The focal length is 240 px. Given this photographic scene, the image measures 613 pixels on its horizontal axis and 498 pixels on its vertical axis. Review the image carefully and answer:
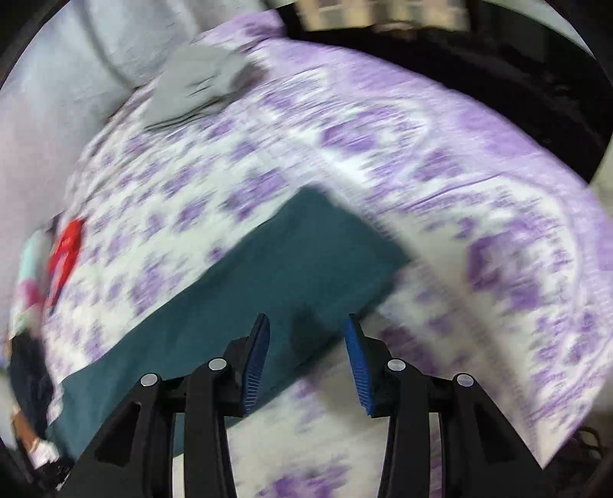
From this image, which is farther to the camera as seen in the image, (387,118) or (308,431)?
(387,118)

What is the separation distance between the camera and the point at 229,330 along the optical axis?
0.171m

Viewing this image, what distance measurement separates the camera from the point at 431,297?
0.140 metres

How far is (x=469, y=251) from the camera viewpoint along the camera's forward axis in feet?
0.460

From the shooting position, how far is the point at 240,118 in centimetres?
33.2

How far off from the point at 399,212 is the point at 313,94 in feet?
0.875

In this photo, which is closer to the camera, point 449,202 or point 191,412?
point 191,412

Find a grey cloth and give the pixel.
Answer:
(199, 88)

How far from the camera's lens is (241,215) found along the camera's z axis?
224 millimetres

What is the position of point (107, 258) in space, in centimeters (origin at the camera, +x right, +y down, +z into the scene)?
(-33.8, -0.4, 29.2)

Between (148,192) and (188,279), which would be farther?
(148,192)

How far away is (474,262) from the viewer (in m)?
0.136

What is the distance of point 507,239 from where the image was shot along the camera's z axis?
0.129m

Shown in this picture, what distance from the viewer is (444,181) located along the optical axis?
0.166 meters

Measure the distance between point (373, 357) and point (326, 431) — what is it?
0.083 metres

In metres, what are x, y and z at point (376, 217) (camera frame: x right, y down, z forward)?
(0.053, -0.033, 0.174)

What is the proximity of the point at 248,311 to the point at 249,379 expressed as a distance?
98 millimetres

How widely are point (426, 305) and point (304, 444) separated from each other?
0.123m
